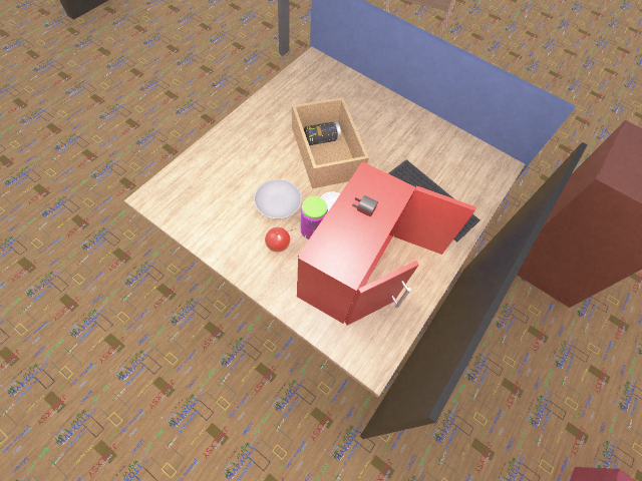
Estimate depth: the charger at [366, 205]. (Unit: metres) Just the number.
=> 1.08
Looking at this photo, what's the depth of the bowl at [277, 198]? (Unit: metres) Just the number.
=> 1.45
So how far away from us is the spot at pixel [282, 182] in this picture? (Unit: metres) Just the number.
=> 1.46
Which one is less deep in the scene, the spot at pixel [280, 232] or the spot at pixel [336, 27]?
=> spot at pixel [280, 232]
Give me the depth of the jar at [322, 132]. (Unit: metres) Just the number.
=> 1.53
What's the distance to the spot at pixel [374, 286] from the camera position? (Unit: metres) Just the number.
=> 1.02
